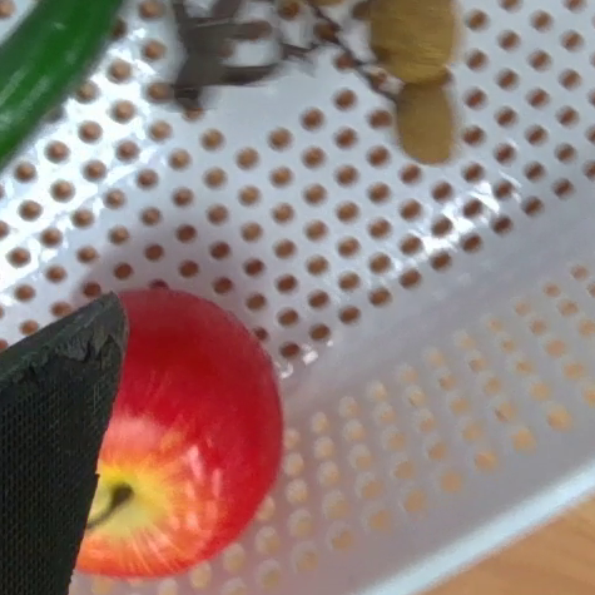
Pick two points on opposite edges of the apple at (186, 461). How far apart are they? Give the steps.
Physical size ≈ 7.6 cm
Endpoints: (168, 576), (213, 303)
Apparent size = √((213 − 168)² + (576 − 303)²) = 277 px
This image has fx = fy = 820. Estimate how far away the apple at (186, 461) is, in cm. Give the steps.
Depth = focal length × physical size ÷ apparent size = 820 × 7.6 ÷ 277 = 22.5 cm
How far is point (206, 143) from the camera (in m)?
0.252
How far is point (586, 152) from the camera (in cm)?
26.9
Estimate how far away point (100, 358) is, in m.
0.137
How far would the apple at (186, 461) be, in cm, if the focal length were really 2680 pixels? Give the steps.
Depth = focal length × physical size ÷ apparent size = 2680 × 7.6 ÷ 277 = 73.5 cm
